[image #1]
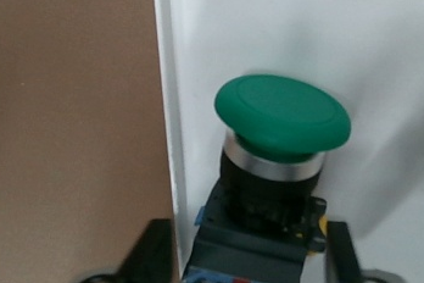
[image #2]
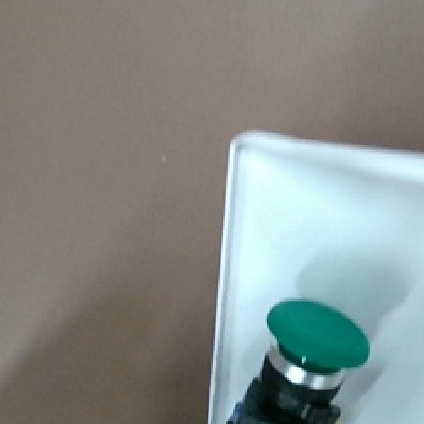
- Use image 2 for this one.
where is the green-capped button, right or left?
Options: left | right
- right
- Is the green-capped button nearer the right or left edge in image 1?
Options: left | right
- right
